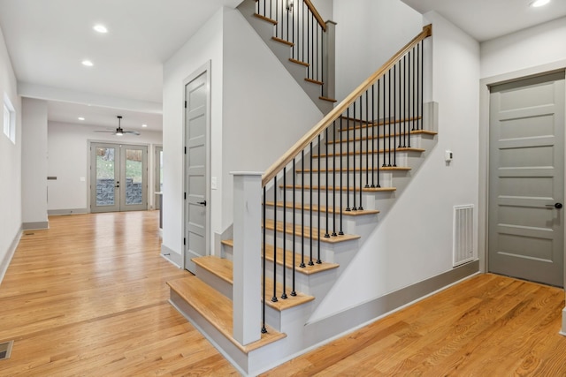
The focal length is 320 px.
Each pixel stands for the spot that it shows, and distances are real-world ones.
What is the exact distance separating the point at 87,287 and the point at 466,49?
16.2 feet

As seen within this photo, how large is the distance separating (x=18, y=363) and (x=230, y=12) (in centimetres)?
330

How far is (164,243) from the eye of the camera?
4.61 metres

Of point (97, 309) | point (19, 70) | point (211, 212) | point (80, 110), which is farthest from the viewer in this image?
point (80, 110)

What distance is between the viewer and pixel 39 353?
6.91ft

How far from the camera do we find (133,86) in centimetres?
587

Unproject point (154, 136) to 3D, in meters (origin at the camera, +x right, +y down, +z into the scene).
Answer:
(-4.53, -1.84, 11.15)

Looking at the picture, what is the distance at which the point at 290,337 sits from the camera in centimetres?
206

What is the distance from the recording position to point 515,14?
316 cm

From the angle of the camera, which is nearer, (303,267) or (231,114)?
(303,267)

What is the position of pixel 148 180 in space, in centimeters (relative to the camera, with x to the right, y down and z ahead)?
(-476, -28, 1117)

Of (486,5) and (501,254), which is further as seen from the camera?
(501,254)

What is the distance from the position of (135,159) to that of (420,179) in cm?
1019

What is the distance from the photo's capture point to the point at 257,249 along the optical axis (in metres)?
1.90

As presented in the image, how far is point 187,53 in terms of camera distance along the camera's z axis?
393 centimetres

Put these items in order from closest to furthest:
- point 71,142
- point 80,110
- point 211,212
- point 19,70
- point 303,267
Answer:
point 303,267 → point 211,212 → point 19,70 → point 80,110 → point 71,142

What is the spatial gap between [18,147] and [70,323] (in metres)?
4.87

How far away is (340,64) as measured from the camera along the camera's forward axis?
5.21 metres

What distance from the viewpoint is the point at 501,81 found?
366 cm

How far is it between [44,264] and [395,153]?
4597 mm

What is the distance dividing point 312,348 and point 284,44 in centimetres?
310

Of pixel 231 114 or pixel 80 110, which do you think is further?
pixel 80 110

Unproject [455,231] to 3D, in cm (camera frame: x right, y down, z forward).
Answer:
(189, 48, 348)
